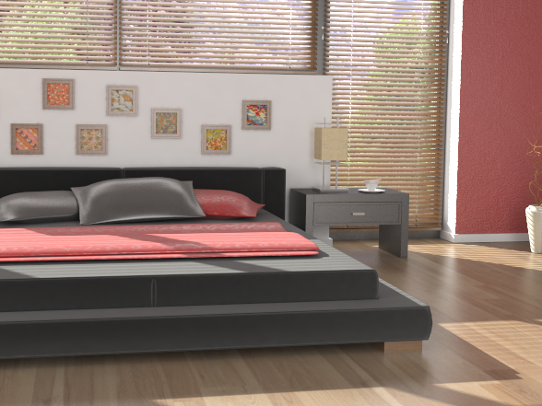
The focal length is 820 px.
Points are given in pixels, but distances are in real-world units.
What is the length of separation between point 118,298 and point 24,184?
2181 millimetres

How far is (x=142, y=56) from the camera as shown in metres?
5.65

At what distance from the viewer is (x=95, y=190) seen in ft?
15.3

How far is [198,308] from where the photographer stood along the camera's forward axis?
3.17m

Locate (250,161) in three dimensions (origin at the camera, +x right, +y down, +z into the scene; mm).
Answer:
(-142, -284, 5565)

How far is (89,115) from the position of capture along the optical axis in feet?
17.3

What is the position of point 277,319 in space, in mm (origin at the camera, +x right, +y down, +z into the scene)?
(25, 447, 3154)

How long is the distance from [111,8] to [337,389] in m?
3.54

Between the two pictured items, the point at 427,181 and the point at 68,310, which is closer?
the point at 68,310

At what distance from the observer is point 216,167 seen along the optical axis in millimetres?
5392

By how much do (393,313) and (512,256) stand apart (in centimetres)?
256

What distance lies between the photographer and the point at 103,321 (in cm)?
300

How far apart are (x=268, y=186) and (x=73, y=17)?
5.82 feet

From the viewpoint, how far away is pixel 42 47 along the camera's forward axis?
542 centimetres

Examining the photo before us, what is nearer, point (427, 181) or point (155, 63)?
point (155, 63)

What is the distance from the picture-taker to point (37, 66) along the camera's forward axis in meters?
5.41

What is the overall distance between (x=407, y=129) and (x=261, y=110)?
1.26 meters

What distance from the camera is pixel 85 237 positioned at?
3.75 m

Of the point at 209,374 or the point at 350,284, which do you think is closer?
the point at 209,374

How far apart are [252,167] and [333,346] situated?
239 cm

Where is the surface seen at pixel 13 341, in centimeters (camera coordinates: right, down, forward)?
(-93, 50, 292)

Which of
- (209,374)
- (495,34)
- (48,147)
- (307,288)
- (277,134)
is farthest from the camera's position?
(495,34)

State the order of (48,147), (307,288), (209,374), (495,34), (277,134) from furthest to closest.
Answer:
(495,34) → (277,134) → (48,147) → (307,288) → (209,374)
